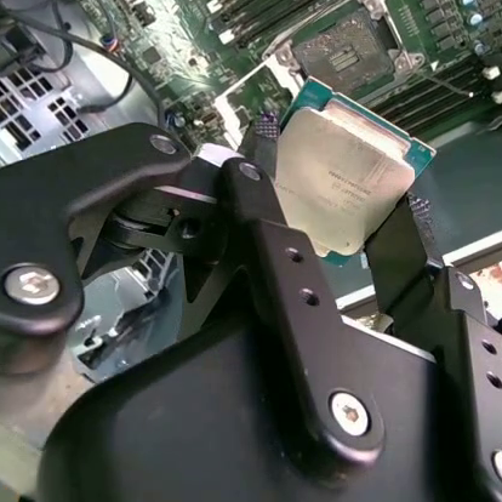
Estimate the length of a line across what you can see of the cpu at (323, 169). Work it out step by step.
Actual span ~ 4.1 cm
Edge pixels: (277, 141), (390, 210)
Apparent span = sqrt((390 - 277)**2 + (210 - 141)**2) = 132 px
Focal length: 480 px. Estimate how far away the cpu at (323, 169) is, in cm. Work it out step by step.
Distance from the camera = focal length * actual span / apparent span = 480 * 4.1 / 132 = 14.9 cm
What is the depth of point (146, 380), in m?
0.061
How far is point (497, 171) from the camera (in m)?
0.310
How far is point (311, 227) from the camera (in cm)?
15.3
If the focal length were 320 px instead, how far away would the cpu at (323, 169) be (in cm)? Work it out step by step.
Distance from the camera = focal length * actual span / apparent span = 320 * 4.1 / 132 = 9.9 cm
